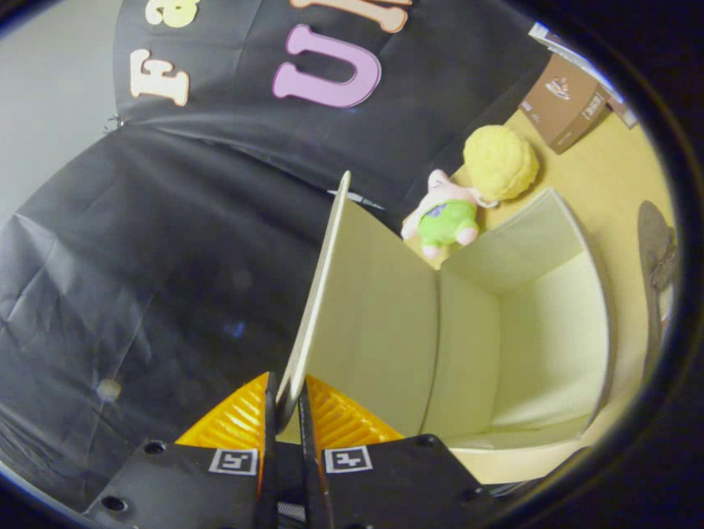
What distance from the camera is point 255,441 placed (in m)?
0.07

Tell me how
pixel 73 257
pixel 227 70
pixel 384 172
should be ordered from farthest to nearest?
pixel 384 172 → pixel 227 70 → pixel 73 257

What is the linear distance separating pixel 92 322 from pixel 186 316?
26.2cm

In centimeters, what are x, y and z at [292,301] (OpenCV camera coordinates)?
(-15.9, 11.5, 71.8)

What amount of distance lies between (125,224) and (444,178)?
91.3cm

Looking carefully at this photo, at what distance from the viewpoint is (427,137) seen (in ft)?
2.60

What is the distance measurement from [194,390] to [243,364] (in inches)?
5.63

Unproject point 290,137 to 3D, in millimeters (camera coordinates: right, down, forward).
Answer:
(-197, -523, 856)

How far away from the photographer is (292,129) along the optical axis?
0.82 meters

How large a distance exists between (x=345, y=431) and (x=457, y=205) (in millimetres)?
571

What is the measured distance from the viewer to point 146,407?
0.40m

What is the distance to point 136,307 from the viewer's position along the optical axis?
0.49 metres

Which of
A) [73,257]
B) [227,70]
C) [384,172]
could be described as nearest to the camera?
[73,257]

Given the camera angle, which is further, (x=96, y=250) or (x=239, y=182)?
(x=239, y=182)

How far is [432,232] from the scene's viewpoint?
600 mm

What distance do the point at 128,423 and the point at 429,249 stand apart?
2.856 ft

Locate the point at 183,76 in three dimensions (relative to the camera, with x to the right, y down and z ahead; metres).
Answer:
(-0.533, -0.791, 0.592)

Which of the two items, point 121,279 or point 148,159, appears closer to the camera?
point 121,279

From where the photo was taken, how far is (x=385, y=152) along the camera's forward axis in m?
0.88

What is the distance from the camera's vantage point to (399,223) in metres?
1.15

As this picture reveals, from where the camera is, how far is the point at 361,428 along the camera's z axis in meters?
0.09

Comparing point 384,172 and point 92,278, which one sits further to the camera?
point 384,172

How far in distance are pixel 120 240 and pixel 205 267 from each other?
273 mm
